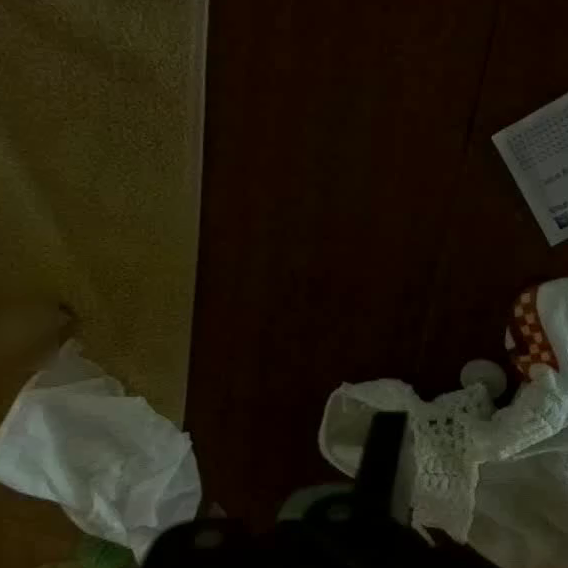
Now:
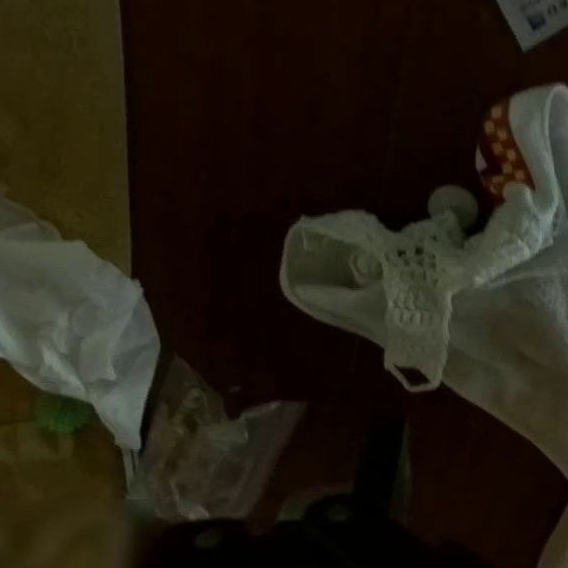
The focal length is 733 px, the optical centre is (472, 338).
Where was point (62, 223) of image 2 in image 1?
[126, 380]
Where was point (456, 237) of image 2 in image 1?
[485, 409]
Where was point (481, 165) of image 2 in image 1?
[510, 345]
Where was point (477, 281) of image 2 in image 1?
[502, 455]
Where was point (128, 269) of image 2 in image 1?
[180, 423]
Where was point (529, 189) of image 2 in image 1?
[553, 371]
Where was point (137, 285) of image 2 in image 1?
[187, 438]
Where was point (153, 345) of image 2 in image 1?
[195, 495]
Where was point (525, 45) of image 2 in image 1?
[553, 241]
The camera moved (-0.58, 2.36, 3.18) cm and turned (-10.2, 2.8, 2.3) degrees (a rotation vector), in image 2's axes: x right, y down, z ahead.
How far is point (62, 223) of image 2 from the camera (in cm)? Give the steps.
In image 1: (126, 380)
Lens distortion: small
With the camera's turn undone = (126, 380) rotated by (10.2, -2.8, -2.3) degrees = (79, 264)
Disparity in y = 264 - 223 = 41 px
Pixels from centre = 264 - 338 = -74 px
Depth = (focal length × move down - pixels from centre × move ahead) / disparity = (733 × 2.36 - (-74) × 3.18) / 41 = (1729.88 - (-235.32)) / 41 = 1965.2 / 41 = 47.9 cm
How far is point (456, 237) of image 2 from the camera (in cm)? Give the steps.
In image 1: (485, 409)
Lens distortion: small
With the camera's turn undone = (485, 409) rotated by (10.2, -2.8, -2.3) degrees = (449, 278)
Disparity in y = 278 - 237 = 41 px
Pixels from centre = 278 - 338 = -60 px
Depth = (focal length × move down - pixels from centre × move ahead) / disparity = (733 × 2.36 - (-60) × 3.18) / 41 = (1729.88 - (-190.8)) / 41 = 1920.68 / 41 = 46.8 cm
